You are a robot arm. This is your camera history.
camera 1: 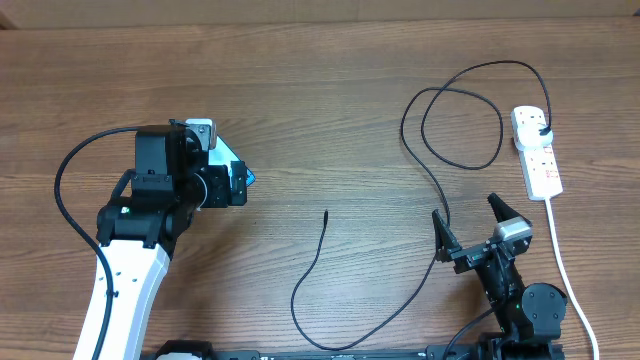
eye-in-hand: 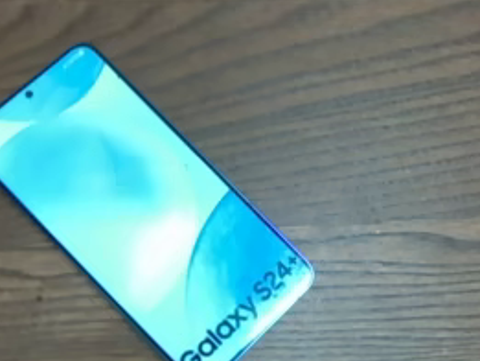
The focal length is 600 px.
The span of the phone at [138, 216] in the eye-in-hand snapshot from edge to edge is 7.2cm.
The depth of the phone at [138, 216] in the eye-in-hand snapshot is 26.7cm.
